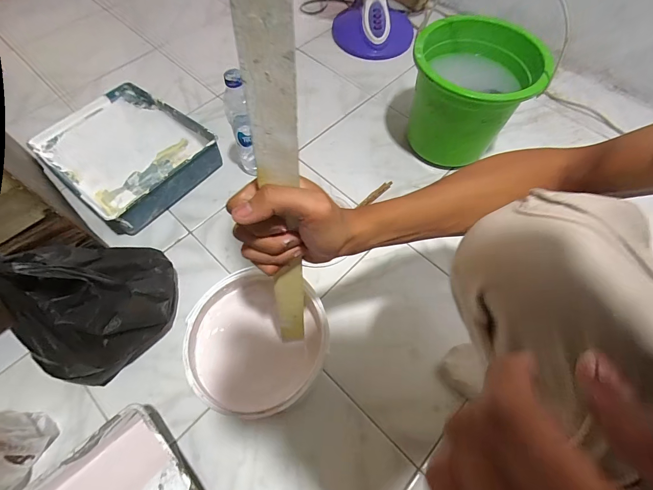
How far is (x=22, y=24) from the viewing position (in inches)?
40.31

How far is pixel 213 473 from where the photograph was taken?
501mm

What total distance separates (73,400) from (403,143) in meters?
0.864

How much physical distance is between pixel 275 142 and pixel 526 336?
8.85 inches

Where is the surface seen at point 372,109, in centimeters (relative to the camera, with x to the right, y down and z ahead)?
(12.6, -36.9, 88.4)

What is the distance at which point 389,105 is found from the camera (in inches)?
35.38

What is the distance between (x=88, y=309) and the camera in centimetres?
44.5

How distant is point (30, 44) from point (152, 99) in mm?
545

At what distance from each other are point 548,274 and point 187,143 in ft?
2.622

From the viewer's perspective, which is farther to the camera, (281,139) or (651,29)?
(651,29)

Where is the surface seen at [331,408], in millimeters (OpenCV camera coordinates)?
(9, 276, 546)

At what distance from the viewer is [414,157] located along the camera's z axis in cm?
79.5

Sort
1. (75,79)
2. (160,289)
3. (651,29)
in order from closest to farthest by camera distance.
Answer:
(160,289)
(651,29)
(75,79)

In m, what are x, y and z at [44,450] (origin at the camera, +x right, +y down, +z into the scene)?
(-0.442, 0.322, 0.508)

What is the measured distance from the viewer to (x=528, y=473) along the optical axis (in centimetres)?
9.6

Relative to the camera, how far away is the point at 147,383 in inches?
21.93

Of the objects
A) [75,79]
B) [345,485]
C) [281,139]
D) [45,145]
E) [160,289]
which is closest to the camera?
[281,139]

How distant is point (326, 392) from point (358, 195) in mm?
419

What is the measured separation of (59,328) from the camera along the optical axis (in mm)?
430

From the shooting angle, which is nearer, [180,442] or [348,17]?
[180,442]

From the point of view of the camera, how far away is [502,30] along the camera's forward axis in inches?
26.94

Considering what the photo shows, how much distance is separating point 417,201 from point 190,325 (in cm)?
31.9

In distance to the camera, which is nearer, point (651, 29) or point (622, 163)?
point (622, 163)
